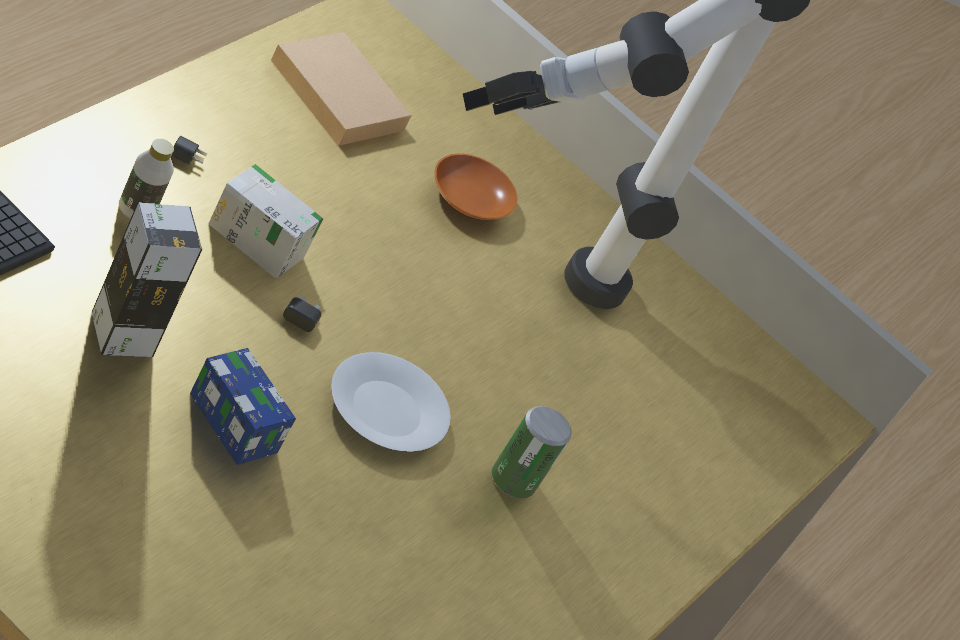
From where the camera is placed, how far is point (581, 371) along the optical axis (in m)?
3.251

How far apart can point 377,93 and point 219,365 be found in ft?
2.332

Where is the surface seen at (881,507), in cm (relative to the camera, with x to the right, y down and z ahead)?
(79.0, 36.9, 447.7)

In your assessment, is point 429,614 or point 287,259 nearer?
point 429,614

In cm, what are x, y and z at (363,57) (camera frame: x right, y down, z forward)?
(-17.8, -40.1, 348.1)

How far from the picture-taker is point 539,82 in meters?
2.991

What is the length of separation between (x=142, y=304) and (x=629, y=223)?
75.4 cm

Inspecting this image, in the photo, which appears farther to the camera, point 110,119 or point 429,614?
point 110,119

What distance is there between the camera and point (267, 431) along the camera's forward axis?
9.343 feet

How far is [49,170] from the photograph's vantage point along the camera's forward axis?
3.094 m

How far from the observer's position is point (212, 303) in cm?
304.7

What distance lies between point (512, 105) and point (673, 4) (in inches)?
93.38

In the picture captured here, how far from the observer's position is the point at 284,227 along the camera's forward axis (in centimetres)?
307.9

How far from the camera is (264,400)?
2864 millimetres

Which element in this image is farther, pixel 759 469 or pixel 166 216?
pixel 759 469

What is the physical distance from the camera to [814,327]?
134.83 inches

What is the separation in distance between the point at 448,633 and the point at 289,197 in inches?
26.39
